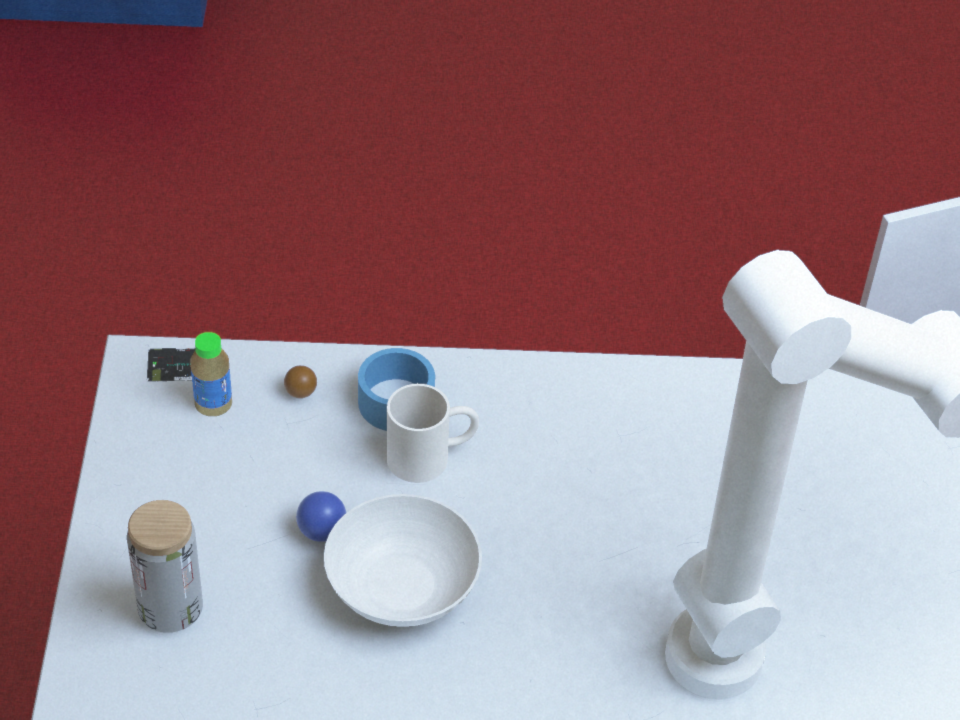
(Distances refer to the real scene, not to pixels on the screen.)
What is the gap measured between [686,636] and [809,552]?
0.214 m

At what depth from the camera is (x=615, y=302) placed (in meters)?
3.508

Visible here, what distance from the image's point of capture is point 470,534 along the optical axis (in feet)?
7.048

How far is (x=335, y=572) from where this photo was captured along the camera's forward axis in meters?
2.129

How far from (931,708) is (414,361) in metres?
0.719

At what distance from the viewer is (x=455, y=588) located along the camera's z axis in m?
2.141

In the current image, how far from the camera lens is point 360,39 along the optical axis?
399.0cm

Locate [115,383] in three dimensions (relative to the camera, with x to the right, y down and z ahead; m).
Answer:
(-0.439, 0.028, 2.346)

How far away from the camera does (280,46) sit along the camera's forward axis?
3.965 m

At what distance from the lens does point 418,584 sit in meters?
2.157

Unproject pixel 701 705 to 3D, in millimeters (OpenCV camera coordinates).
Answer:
(236, 367, 2070)

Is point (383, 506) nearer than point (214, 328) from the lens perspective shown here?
Yes

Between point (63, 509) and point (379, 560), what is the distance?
3.663 ft

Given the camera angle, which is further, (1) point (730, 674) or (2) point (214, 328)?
(2) point (214, 328)

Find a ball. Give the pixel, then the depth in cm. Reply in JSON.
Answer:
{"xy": [300, 381], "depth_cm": 231.3}

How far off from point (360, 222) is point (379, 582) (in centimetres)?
155.3

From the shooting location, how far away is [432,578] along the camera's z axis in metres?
2.164
